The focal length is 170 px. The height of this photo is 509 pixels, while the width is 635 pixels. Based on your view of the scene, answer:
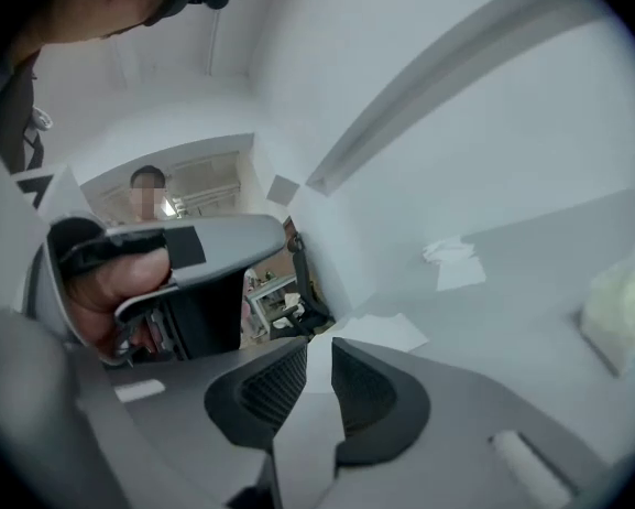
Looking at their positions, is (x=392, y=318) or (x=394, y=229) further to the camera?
(x=394, y=229)

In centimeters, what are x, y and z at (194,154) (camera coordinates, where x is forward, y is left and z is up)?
(112.0, 105.2, 84.4)

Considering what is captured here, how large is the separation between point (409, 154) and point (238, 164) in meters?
2.95

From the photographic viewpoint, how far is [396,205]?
0.88 m

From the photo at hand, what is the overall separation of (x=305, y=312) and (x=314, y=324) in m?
0.13

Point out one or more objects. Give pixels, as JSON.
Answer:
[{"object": "box", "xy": [632, 307]}]

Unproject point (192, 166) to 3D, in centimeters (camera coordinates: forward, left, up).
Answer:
(228.8, 214.1, 148.5)

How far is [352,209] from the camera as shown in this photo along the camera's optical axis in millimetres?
1170

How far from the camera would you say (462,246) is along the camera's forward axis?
19.11 inches

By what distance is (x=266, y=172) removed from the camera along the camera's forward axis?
4.279 feet

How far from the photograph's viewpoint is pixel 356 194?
3.578ft

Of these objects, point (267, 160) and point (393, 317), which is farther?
point (267, 160)

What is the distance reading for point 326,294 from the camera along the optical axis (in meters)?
1.56

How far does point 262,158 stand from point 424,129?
1213 millimetres

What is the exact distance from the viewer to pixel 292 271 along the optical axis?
2742 mm

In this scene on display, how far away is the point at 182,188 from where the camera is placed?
260.2 centimetres

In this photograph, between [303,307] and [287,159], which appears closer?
[287,159]

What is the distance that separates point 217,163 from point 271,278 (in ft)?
8.39
